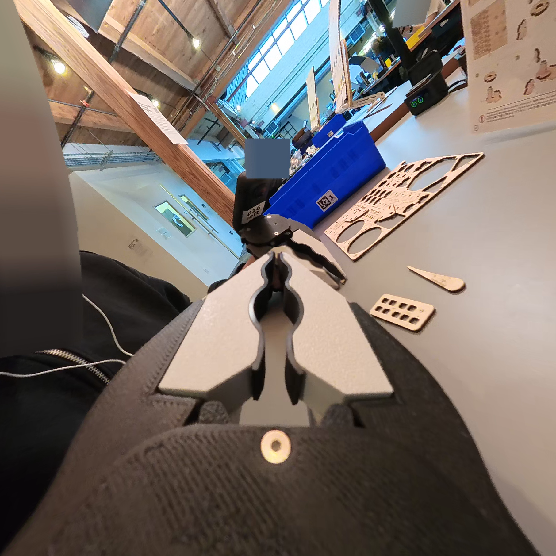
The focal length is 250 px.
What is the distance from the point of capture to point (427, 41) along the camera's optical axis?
266.7 centimetres

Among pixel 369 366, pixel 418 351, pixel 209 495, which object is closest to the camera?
pixel 209 495

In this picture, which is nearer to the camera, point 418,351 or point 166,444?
point 166,444

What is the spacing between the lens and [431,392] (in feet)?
0.212

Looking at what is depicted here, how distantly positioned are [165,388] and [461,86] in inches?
29.66

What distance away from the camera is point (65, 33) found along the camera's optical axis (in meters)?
1.556

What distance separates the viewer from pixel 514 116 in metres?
0.254

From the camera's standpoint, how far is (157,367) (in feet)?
0.229

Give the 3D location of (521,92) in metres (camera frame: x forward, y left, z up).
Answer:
(0.240, -0.238, 0.182)

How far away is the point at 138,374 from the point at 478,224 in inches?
10.55

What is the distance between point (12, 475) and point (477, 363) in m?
0.335

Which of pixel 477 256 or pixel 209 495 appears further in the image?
pixel 477 256

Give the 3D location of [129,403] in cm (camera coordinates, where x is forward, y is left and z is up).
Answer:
(6.1, 3.7, -3.1)

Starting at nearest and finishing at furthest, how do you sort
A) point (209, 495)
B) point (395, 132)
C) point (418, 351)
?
point (209, 495) → point (418, 351) → point (395, 132)

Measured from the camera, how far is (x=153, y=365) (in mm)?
70

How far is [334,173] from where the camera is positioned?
1.664 ft

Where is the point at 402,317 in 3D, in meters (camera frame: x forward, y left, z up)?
(0.202, -0.101, -0.032)

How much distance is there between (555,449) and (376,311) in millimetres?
134

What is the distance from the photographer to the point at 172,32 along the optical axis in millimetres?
3798

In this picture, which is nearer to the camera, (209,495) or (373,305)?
(209,495)

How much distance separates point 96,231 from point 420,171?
4658 mm

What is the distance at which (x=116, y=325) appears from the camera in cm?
32.7

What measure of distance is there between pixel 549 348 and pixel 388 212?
0.253 metres
